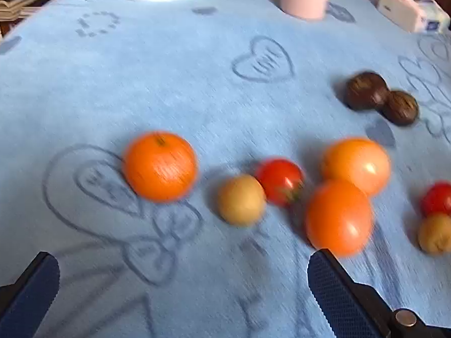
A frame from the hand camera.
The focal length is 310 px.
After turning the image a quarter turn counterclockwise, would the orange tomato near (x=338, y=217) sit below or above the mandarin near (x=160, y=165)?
above

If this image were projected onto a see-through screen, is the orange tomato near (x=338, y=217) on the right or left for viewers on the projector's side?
right

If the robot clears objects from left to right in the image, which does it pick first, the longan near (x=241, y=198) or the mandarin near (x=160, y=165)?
the mandarin

